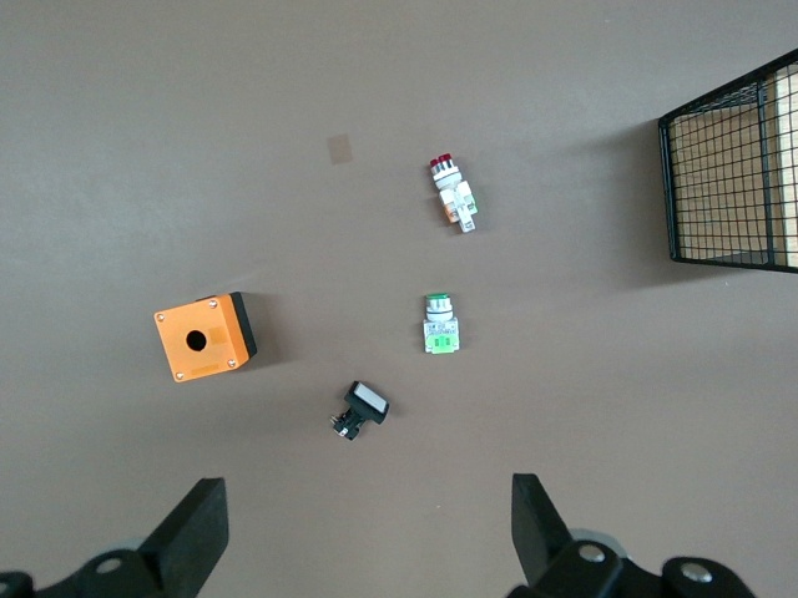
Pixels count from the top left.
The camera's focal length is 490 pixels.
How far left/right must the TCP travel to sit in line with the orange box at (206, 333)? left 192 mm
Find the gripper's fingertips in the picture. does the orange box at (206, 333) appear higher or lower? higher
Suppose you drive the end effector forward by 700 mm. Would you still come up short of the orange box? no
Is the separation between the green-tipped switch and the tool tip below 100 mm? no
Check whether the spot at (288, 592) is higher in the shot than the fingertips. no
